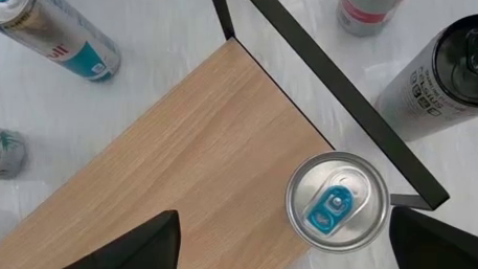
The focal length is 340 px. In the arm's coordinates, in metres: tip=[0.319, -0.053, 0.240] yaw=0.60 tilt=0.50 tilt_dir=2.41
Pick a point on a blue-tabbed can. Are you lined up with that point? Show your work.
Blue-tabbed can: at (337, 203)
Where the gripper would land: (288, 225)
Gap right in the image: about 0.023 m
Gap up in the image: about 0.011 m
Image right, in the arm's axes = (cos(yaw), sin(yaw)) = (cos(0.60), sin(0.60)) = (0.825, 0.565)
Image up, in the arm's axes = (-sin(yaw), cos(yaw)) = (-0.565, 0.825)
Move = gap right * image right + gap up * image up = 0.023 * (0.825, 0.565) + 0.011 * (-0.565, 0.825) = (0.013, 0.022) m
Goal = tip + move = (0.319, -0.053) + (0.013, 0.022) = (0.332, -0.031) m
Length of the move = sqrt(0.013^2 + 0.022^2) = 0.026 m
Lined up (within 0.02 m)? 0.026 >= 0.02, so no
